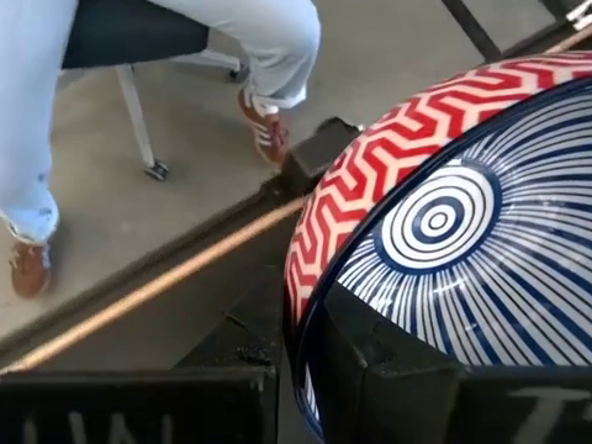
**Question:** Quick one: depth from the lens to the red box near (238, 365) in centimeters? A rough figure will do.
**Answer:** There isn't a red box in this view.

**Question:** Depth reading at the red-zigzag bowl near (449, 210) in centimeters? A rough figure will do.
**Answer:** Approximately 12cm.

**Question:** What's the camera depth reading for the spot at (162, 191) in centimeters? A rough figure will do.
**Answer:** I'd estimate 108cm.

